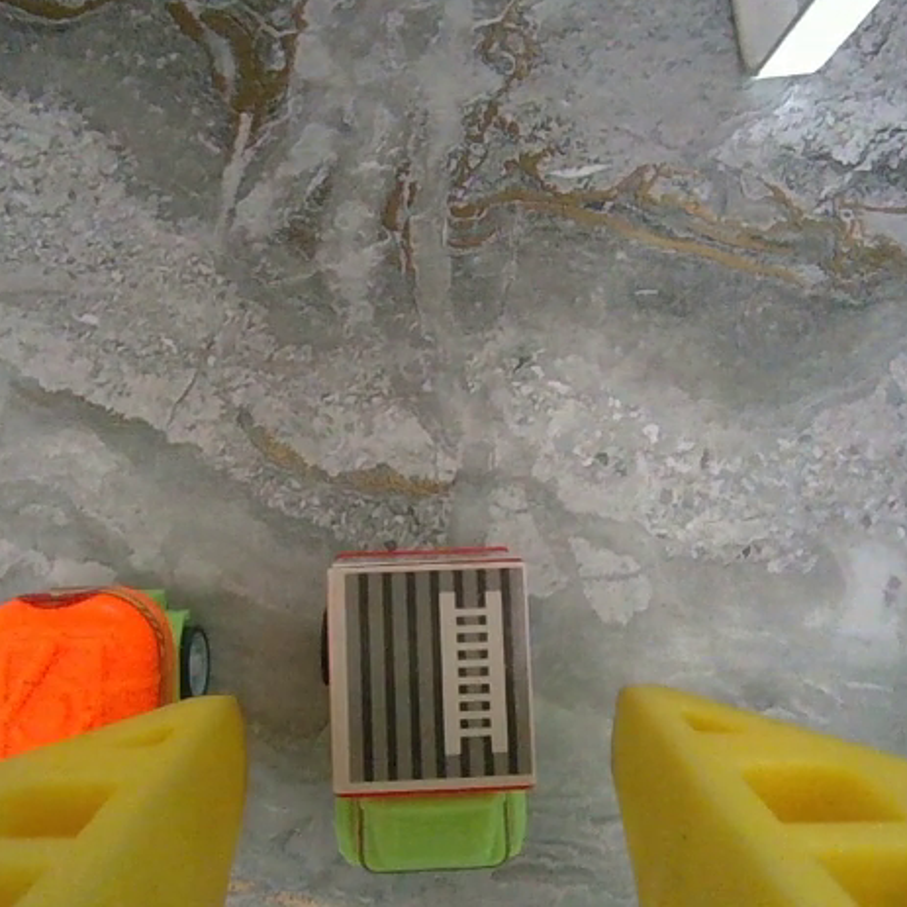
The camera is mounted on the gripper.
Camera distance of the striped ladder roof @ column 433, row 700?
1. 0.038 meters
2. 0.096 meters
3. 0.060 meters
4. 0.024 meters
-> 2
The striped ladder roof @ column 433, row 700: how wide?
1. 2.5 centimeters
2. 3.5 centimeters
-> 1
